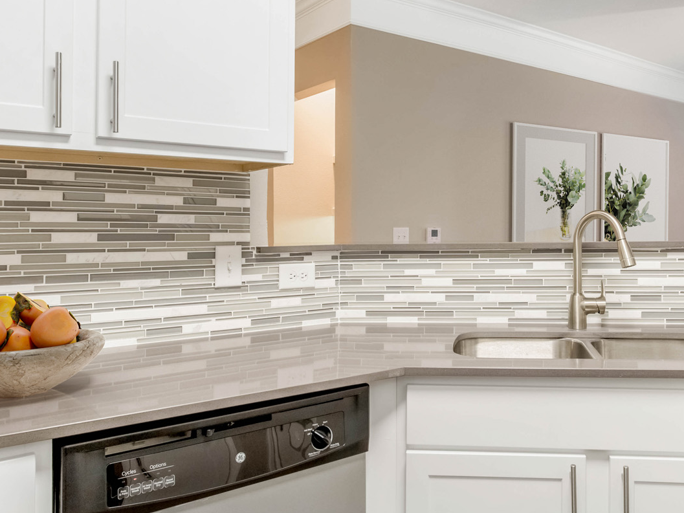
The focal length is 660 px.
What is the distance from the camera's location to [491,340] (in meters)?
1.89

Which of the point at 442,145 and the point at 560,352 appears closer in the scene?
the point at 560,352

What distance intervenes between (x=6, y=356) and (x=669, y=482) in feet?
4.28

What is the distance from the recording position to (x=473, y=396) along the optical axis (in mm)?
1437

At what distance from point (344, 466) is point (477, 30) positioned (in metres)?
3.23

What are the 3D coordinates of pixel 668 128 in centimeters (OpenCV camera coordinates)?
(268, -105, 517)

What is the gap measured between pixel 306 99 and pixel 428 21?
0.99 metres

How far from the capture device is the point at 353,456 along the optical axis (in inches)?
56.3

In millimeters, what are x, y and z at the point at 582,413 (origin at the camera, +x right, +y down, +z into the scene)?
(518, 338, 1389)

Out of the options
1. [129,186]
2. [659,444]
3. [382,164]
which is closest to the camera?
[659,444]

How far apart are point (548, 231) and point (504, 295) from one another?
240 centimetres

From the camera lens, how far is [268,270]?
6.55 feet

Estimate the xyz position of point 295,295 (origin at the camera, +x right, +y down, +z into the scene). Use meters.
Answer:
(-0.13, 0.12, 2.04)

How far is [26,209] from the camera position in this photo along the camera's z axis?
1635 mm

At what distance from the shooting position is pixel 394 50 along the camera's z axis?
3.64 m

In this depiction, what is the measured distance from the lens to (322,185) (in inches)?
177

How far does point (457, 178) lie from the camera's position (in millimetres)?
3884

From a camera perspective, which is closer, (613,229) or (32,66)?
(32,66)

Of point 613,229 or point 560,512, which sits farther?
point 613,229

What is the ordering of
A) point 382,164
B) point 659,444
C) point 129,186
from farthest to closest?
point 382,164, point 129,186, point 659,444

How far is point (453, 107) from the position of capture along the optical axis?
387 centimetres

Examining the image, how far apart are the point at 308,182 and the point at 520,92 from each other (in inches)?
59.5

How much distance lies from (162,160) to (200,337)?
1.60 feet
